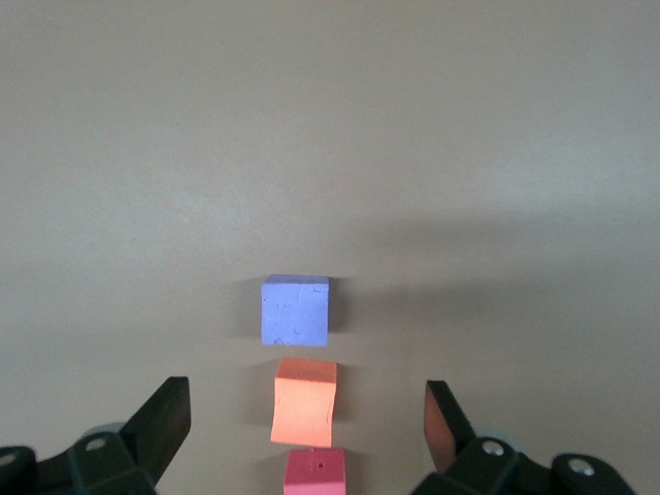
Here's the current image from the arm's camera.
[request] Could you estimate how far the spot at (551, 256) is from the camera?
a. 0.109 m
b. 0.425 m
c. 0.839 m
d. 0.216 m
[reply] b. 0.425 m
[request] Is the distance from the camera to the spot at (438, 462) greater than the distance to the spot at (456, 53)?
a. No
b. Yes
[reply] a. No
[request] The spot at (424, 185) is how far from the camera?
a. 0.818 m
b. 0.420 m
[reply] b. 0.420 m
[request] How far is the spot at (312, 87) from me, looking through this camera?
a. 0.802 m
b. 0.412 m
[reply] b. 0.412 m
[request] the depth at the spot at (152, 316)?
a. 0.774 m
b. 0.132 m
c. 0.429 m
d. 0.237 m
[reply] c. 0.429 m
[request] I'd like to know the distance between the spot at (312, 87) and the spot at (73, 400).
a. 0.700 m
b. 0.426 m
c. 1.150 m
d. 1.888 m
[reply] b. 0.426 m
